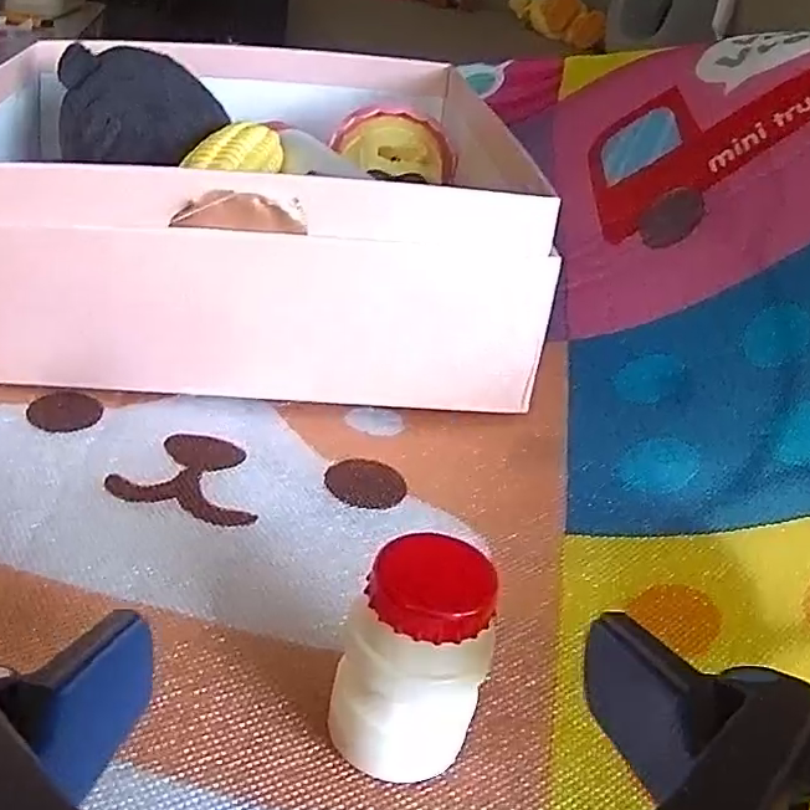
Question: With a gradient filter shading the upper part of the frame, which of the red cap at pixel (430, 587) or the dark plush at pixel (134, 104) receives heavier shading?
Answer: the dark plush

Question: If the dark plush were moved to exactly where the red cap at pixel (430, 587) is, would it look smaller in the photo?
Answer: no

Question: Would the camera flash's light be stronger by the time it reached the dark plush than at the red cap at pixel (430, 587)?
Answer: no

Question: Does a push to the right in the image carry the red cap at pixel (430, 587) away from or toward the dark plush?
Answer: away from

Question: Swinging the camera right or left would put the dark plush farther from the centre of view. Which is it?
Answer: right

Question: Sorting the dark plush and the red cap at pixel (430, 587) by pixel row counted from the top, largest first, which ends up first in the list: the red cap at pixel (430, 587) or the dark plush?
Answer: the red cap

